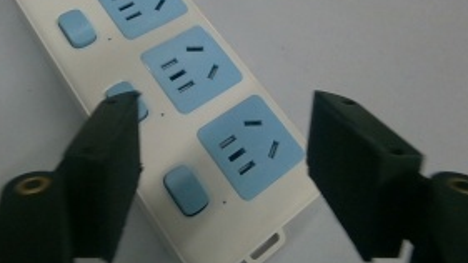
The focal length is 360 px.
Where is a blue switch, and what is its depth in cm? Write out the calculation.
Position in the image: (182, 182)
Opposite edges: (172, 169), (200, 211)
Apparent size = sqrt((200 - 172)**2 + (211 - 169)**2) = 50 px
True size ~ 1.9 cm
Distance = focal length * true size / apparent size = 360 * 1.9 / 50 = 13.7 cm
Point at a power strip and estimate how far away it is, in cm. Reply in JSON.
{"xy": [125, 32], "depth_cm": 16.4}
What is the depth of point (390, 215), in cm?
7.1
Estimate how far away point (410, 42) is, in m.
0.222
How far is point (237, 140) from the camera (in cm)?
15.1
